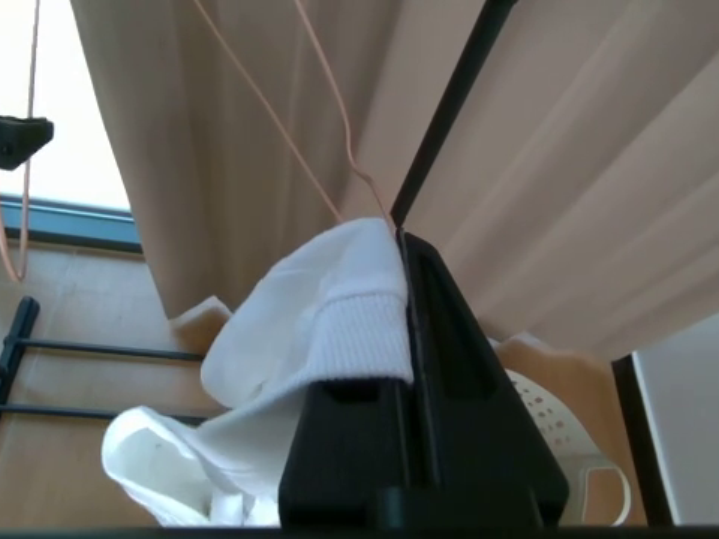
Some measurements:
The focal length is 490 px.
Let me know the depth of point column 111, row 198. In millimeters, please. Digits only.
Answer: 1343
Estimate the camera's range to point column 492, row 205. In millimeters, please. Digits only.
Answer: 865
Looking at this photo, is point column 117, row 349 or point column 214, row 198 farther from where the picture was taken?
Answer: point column 117, row 349
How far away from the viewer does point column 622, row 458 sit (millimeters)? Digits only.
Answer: 1408
